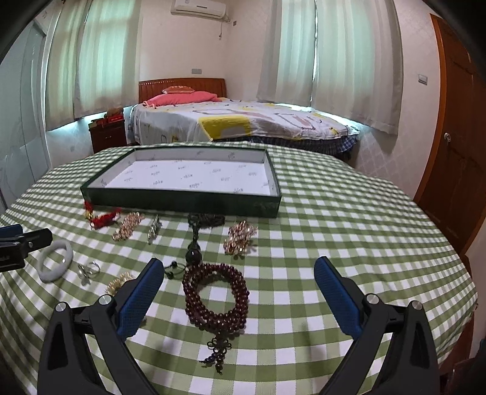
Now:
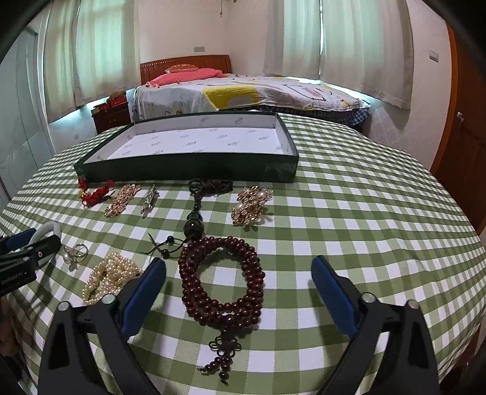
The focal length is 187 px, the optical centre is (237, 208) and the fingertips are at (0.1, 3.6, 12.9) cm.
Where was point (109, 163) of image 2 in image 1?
[114, 190]
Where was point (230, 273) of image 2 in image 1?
[223, 291]
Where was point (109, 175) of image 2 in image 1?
[114, 200]
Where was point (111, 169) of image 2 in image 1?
[115, 196]
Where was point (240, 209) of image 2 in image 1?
[231, 241]
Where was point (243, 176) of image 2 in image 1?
[234, 211]
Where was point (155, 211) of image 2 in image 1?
[159, 238]
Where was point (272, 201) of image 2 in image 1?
[256, 235]
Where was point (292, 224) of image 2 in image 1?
[272, 254]
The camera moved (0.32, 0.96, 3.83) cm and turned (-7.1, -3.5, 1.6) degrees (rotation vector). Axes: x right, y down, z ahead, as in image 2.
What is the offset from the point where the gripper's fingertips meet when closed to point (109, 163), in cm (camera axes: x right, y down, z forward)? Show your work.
Match in image 1: (114, 190)
Lens distortion: too large to triangulate
Depth: about 19.3 cm
Right of the camera: about -16.5 cm
Down from the camera: about -5.9 cm
From the fingertips = (right, down, depth) - fingertips = (-16.5, -5.9, 19.3) - (0.1, 3.6, 12.9) = (-16.6, -9.5, 6.4) cm
If I closed now, would that point be between the fingertips? no
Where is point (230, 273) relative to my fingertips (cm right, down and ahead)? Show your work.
Match in image 1: (223, 291)
Lens distortion: small
Without the rotation = (223, 291) rotated by (7.1, 3.5, -1.6) degrees = (237, 265)
Disparity in y = 265 - 273 = -8 px, too small to triangulate
Depth: about 12.2 cm
Right of the camera: about -0.4 cm
Down from the camera: about 4.4 cm
From the fingertips = (right, down, depth) - fingertips = (-0.4, 4.4, 12.2) - (0.1, 3.6, 12.9) = (-0.5, 0.8, -0.7) cm
If I closed now, would that point be between the fingertips? yes
